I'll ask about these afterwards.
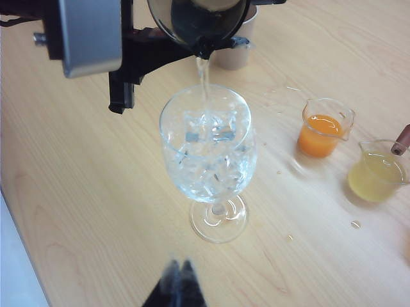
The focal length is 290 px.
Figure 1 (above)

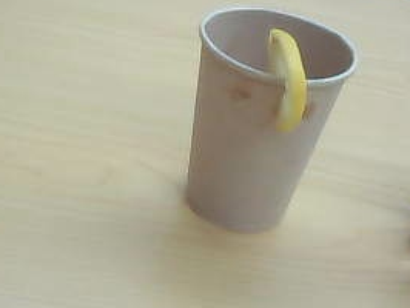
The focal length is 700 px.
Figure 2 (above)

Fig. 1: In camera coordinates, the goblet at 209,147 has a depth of 22.5 cm.
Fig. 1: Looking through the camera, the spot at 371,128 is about 42.0 cm away.
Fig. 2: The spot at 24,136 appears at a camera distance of 38.3 cm.
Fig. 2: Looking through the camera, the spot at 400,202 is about 40.1 cm away.
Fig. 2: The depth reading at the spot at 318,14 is 62.5 cm.
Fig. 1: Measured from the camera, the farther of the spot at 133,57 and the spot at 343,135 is the spot at 343,135.
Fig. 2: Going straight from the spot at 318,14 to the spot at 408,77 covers 11.6 cm.
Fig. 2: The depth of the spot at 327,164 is 42.1 cm.
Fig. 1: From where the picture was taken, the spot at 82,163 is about 42.7 cm away.
